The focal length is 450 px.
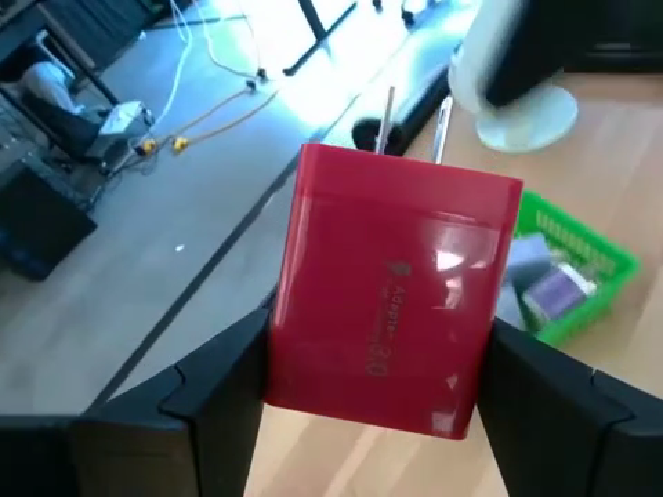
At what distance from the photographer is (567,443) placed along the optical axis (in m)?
0.07

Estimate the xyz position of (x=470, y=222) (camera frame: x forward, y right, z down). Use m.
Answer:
(0.088, 0.027, -0.005)

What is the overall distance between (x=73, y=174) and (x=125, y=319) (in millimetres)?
1617

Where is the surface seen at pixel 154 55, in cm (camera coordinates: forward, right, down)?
(420.7, -168.5, -182.8)

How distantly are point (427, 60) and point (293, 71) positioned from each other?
0.91m

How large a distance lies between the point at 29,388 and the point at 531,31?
7.973 feet

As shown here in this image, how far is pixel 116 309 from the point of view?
2.06 metres

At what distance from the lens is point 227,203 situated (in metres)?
2.21

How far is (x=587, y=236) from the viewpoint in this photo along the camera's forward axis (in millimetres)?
328

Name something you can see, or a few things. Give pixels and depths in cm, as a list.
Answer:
- red block (383, 291): 9.2 cm

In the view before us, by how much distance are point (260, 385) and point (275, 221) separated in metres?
1.91

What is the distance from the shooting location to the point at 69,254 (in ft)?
8.37

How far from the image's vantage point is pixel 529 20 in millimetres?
123

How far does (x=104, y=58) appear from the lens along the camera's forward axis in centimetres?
441.6

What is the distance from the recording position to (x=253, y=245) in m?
1.94

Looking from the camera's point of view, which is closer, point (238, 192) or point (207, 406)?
point (207, 406)

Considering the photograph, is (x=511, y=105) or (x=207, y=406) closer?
(x=207, y=406)

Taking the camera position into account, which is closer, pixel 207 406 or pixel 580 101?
pixel 207 406
